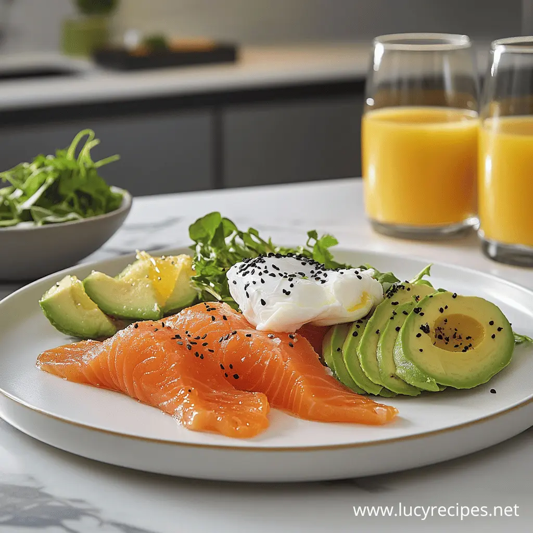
[INFO] farther item, the smoked salmon slice at (x=164, y=377) vs the herb garnish at (x=244, y=245): the herb garnish
[INFO] front-most of the drinking glass at (x=420, y=135), the sliced avocado at (x=452, y=341): the sliced avocado
[INFO] range to the poached egg: 56.4 cm
[INFO] the spot at (x=515, y=316) range from camera: 62.2 cm
[INFO] the spot at (x=473, y=260) behind the spot at (x=151, y=394) (depth): 22.5 cm
